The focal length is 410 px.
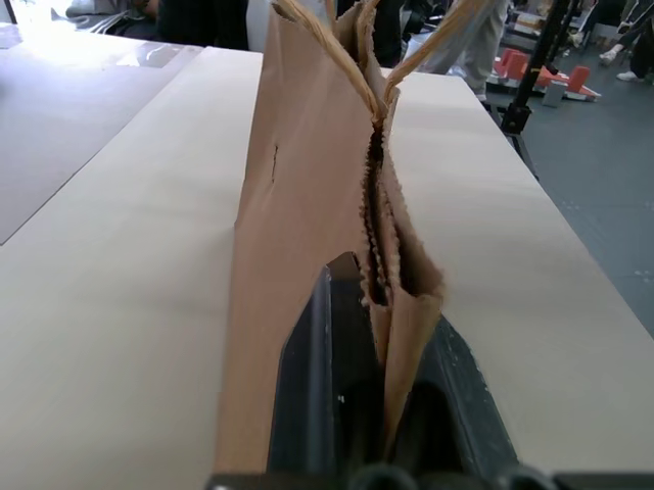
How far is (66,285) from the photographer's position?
232 mm

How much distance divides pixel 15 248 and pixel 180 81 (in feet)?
1.12

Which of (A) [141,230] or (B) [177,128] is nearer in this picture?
(A) [141,230]

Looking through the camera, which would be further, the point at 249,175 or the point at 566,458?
the point at 249,175

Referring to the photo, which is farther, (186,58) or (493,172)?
(186,58)

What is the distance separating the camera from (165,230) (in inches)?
10.93

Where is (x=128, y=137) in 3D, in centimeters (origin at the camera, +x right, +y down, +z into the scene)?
(-19.0, -10.5, 38.4)

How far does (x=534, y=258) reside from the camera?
0.29 meters

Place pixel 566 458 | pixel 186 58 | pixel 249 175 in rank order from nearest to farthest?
pixel 566 458 → pixel 249 175 → pixel 186 58

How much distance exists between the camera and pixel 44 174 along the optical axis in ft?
1.06

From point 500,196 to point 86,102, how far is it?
0.44m

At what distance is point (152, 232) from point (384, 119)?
0.783 ft

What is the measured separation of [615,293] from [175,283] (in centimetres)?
28.7

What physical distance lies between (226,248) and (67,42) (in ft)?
1.82

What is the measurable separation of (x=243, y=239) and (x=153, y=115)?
0.27 metres

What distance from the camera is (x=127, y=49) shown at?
599 mm

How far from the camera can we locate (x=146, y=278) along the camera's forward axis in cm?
24.1

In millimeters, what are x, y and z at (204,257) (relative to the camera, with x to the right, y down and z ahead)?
(-78, 7, 259)

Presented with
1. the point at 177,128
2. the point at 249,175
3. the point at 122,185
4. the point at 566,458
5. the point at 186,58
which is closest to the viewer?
the point at 566,458

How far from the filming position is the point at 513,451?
2.23 inches

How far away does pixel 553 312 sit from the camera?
249 mm

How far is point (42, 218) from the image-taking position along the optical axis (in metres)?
0.28

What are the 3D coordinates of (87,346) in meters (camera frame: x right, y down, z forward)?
(-0.121, 0.051, 0.202)
